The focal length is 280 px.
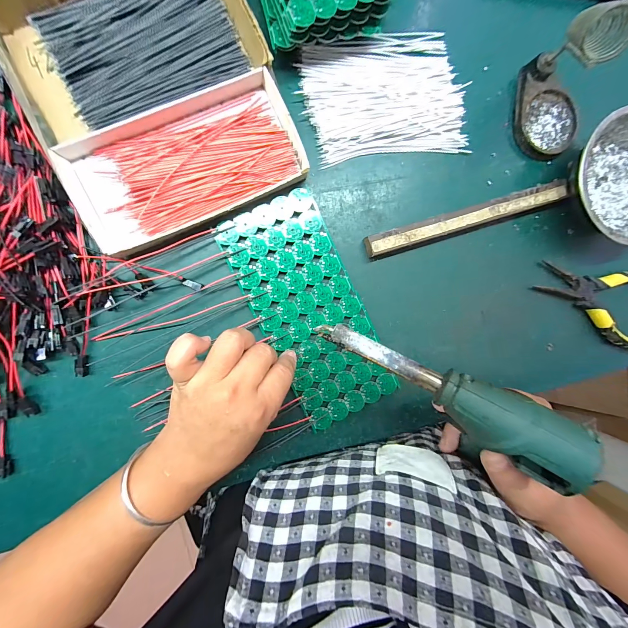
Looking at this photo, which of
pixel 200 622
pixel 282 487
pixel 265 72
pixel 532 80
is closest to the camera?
pixel 200 622

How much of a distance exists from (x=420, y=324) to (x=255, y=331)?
0.567ft

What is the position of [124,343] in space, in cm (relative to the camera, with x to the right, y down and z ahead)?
(-17.5, 2.7, 26.2)

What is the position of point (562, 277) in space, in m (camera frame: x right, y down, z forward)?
(0.268, -0.040, 0.306)

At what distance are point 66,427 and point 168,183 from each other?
235 mm

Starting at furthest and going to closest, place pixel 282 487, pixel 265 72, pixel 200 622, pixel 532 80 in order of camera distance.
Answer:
pixel 532 80, pixel 265 72, pixel 282 487, pixel 200 622

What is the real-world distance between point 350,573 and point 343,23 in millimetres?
396

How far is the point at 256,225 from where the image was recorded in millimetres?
262

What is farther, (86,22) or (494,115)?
(494,115)

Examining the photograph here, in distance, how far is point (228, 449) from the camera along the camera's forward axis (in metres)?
0.201

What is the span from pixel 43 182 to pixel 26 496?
27.8 centimetres

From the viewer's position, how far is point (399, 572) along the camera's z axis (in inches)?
6.42

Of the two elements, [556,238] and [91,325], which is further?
[556,238]

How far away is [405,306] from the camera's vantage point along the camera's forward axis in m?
0.300

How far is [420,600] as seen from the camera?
15.5 cm

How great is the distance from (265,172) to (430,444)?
292 mm

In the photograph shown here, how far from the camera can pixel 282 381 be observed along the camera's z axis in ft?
0.715

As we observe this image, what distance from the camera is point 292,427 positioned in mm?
286

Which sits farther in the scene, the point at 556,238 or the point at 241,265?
the point at 556,238

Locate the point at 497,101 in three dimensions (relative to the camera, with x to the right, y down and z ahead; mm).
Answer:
(188, -218, 291)

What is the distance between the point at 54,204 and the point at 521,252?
0.446 m

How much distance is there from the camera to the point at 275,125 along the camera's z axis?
0.261 meters

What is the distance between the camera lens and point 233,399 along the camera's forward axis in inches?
7.65
